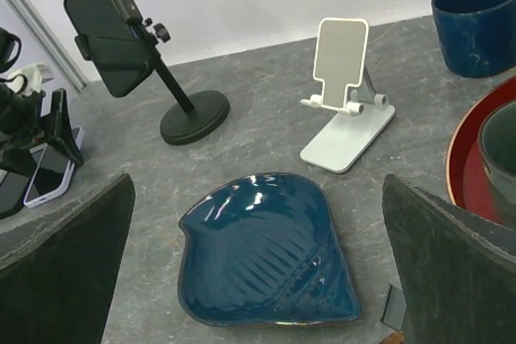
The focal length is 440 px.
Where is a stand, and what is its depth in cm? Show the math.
Location: (360, 125)
Edges: (347, 19), (347, 169)
Size in pixels = 169 - 19 = 150 px
Real size ≈ 15.4 cm
Distance from the camera = focal length × real size / size in pixels = 440 × 15.4 / 150 = 45.2 cm
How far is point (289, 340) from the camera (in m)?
0.34
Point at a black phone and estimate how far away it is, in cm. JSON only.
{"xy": [107, 43], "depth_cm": 53.4}
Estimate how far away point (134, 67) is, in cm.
52.2
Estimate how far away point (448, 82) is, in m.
0.51
